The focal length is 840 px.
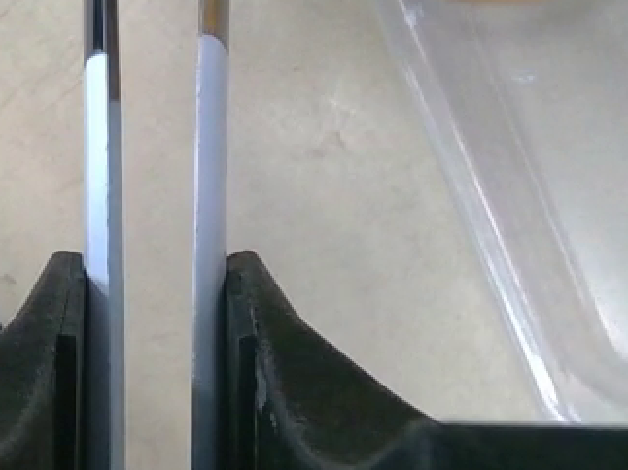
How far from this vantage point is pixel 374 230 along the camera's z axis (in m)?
0.287

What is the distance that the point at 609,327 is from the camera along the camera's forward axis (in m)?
0.264

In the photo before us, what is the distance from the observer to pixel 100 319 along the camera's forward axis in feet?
0.402

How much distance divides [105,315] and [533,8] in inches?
6.79

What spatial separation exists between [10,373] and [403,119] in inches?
7.95

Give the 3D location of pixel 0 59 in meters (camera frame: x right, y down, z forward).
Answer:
(-0.132, -0.074, 0.336)

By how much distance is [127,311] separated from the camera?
34.3 cm

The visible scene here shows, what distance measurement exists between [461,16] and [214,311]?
15.8 centimetres

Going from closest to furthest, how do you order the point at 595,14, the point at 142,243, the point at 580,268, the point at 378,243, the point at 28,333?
1. the point at 28,333
2. the point at 595,14
3. the point at 580,268
4. the point at 378,243
5. the point at 142,243

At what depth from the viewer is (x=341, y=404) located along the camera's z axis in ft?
0.271

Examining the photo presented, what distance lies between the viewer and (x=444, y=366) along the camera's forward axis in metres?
0.290

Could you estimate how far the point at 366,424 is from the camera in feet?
0.255

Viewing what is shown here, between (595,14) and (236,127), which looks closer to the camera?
(595,14)

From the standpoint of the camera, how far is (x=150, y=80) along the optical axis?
308 mm

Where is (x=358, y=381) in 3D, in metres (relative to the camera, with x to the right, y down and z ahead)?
(0.004, 0.015, 0.091)

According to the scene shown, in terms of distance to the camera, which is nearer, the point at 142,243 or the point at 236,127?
the point at 236,127

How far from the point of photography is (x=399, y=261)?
286 millimetres

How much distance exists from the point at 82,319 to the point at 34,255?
0.264 m

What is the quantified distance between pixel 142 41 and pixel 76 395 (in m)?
0.224

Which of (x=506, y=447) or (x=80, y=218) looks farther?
(x=80, y=218)

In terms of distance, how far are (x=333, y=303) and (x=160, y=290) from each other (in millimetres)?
74

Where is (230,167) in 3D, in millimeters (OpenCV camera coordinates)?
(-31, -24, 303)

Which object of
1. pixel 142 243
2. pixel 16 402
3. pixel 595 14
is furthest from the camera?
pixel 142 243
